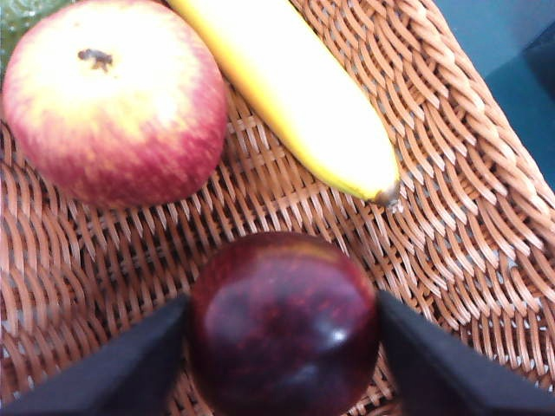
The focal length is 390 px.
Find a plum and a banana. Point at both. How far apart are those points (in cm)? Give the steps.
Plum: pixel (282, 325), depth ≈ 9.7 cm
Banana: pixel (295, 96), depth ≈ 14.8 cm
Gap in the image plane ≈ 7.1 cm
Depth gap = 14.8 − 9.7 = 5.1 cm
Total distance = √(gap in the image plane² + depth gap²) = √(7.1² + 5.1²) = 8.7 cm
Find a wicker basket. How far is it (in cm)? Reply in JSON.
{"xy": [486, 217], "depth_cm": 14.2}
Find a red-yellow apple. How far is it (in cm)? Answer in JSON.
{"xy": [114, 99], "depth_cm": 11.3}
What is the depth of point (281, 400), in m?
0.10
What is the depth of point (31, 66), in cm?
11.4
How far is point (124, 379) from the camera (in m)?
0.08
